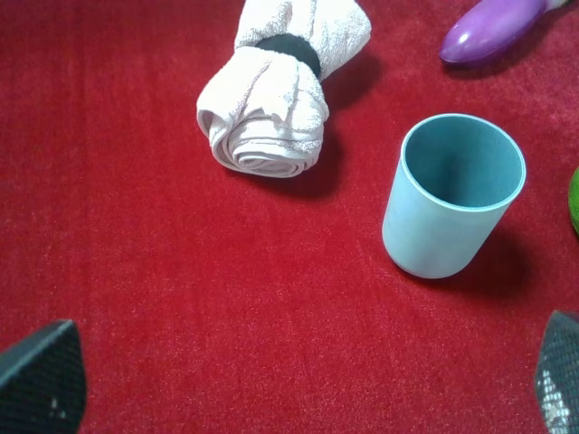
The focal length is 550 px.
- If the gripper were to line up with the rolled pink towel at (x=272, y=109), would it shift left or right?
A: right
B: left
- B
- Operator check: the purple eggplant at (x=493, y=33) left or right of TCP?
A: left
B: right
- B
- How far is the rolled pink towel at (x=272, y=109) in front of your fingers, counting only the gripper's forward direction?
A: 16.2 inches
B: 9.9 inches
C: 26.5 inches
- B
